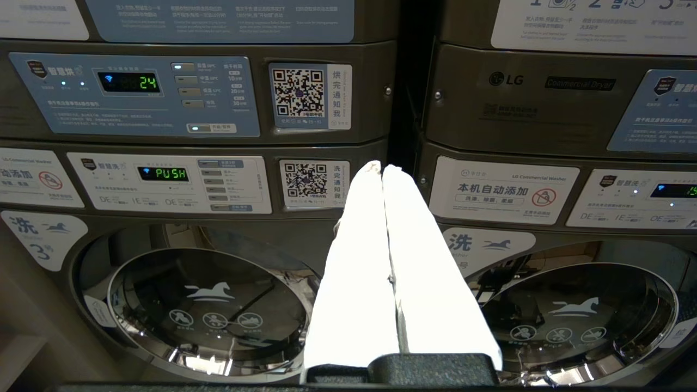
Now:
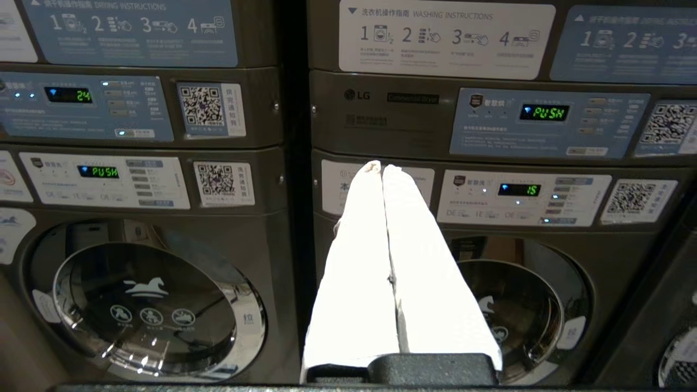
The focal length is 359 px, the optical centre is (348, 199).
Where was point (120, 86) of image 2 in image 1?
[196, 70]
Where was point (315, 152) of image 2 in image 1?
[430, 147]
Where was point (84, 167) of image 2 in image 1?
[145, 169]
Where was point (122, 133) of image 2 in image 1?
[195, 128]
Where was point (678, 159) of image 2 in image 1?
out of view
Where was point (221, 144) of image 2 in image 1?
[318, 139]
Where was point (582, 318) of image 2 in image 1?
[695, 319]
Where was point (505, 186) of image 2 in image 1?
[662, 187]
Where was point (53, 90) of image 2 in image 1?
[109, 76]
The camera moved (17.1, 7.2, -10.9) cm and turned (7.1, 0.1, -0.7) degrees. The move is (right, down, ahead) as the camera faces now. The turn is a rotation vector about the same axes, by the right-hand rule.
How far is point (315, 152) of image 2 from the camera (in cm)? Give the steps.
In image 1: (430, 147)
Lens distortion: small
Without the rotation = (430, 147) rotated by (-7.1, -0.1, 0.7) degrees = (429, 193)
Disparity in x = 429 - 315 = 114 px
Pixels from centre = 429 - 348 = 81 px
Depth = (focal length * move right - pixels from centre * move ahead) / disparity = (359 * 17.1 - 81 * (-10.9)) / 114 = (6138.9 - (-882.9)) / 114 = 7021.8 / 114 = 61.6 cm
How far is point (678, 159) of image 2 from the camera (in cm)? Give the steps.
In image 1: out of view, so can't triangulate
Depth by eye ~ 57.4 cm
